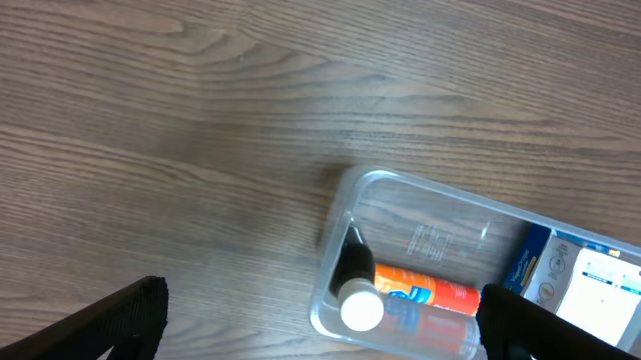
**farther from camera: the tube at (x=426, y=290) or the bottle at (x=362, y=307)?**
The tube is further.

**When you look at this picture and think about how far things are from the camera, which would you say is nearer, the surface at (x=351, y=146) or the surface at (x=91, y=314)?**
Going with the surface at (x=91, y=314).

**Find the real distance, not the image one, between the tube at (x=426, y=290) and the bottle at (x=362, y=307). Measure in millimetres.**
124 mm

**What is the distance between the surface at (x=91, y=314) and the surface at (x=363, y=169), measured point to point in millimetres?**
About 271 mm, straight-line.

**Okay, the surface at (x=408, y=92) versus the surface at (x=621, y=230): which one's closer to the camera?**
The surface at (x=408, y=92) is closer.

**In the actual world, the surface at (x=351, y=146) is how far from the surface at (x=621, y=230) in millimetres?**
~321 mm

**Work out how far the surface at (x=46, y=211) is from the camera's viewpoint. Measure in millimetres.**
Approximately 301 mm.

